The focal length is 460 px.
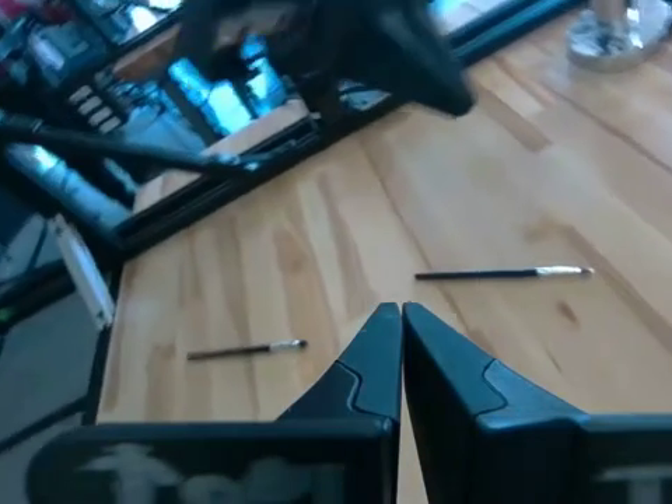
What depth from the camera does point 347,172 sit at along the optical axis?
55.6cm

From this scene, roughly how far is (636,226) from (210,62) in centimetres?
32.6

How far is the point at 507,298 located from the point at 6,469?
214.8 centimetres

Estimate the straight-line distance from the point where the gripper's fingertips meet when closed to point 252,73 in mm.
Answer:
169

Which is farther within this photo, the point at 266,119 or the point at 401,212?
the point at 266,119

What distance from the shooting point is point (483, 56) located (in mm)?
580

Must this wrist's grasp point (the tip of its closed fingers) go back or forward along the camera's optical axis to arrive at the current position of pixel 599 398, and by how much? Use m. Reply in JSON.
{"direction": "forward", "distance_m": 0.171}

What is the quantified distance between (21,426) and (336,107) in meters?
2.05

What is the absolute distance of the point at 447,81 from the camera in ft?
0.69

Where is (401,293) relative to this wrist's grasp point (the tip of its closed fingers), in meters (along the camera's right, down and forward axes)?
(0.041, 0.019, 0.297)

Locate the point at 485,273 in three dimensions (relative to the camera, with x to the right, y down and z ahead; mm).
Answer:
(125, 18, 376)

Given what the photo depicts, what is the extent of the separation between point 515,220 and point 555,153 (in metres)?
0.09

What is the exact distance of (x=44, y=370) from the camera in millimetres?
2106

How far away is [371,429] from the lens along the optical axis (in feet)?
0.12

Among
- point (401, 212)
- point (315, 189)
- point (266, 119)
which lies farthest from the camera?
point (266, 119)

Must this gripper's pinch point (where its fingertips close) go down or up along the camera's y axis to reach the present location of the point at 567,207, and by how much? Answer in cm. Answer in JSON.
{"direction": "up", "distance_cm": 5.6}

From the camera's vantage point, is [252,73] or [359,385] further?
[252,73]

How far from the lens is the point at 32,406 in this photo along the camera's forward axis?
196.9 cm

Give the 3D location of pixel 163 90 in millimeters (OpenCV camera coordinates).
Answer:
(-582, -548, 1571)

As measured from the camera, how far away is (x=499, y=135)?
1.561 ft

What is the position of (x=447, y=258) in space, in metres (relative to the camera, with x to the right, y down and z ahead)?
(0.101, 0.006, 0.406)

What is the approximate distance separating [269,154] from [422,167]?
0.723 ft

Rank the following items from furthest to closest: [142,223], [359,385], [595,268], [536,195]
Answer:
[142,223]
[536,195]
[595,268]
[359,385]

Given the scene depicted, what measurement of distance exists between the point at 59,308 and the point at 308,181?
0.42 m

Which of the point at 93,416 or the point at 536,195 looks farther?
the point at 93,416

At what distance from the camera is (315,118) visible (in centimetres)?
60.5

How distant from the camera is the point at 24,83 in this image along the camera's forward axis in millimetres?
1467
